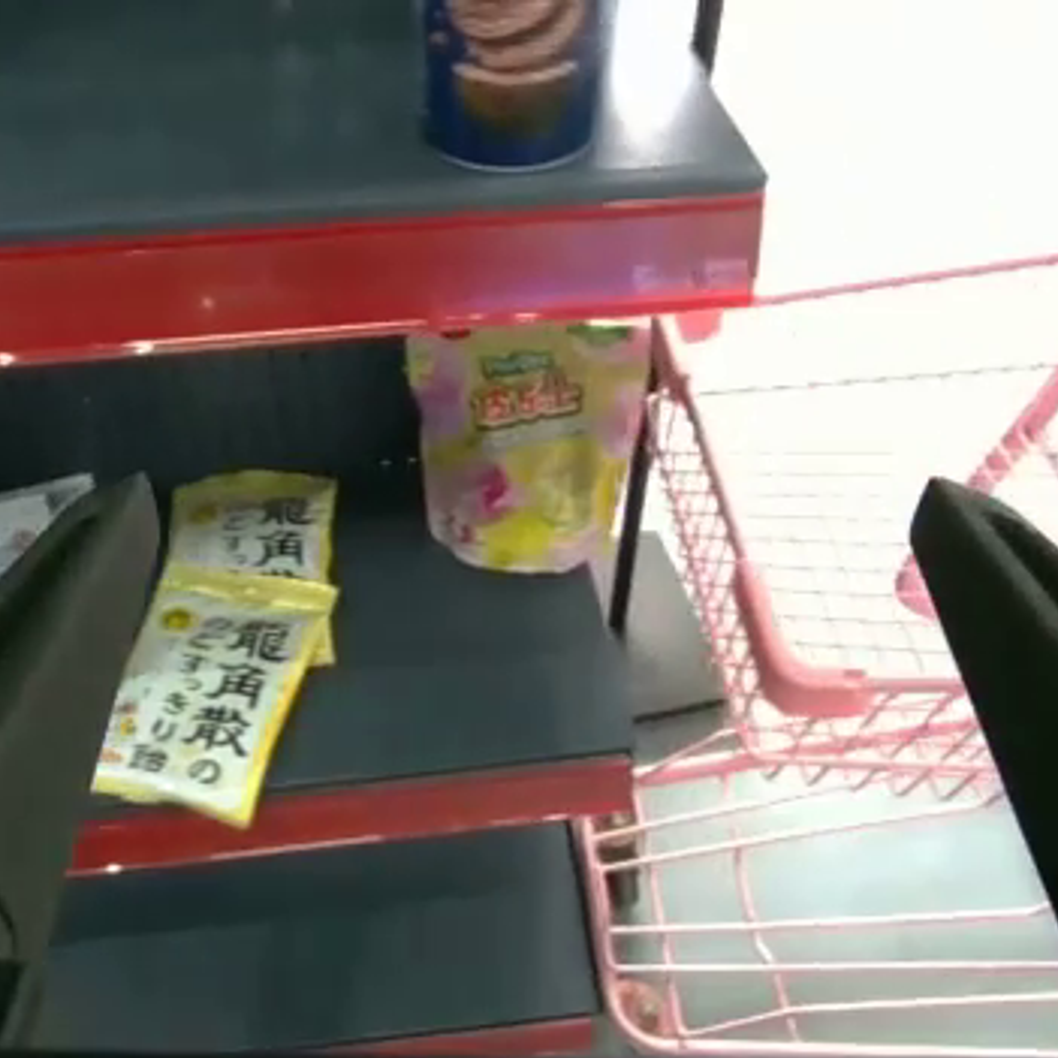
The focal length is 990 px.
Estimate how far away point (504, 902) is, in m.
0.991
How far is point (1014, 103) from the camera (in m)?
2.321
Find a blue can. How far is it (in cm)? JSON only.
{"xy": [513, 73], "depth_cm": 33.1}
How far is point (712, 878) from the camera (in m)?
1.062
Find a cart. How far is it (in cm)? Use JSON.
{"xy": [821, 688], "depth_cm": 46.5}
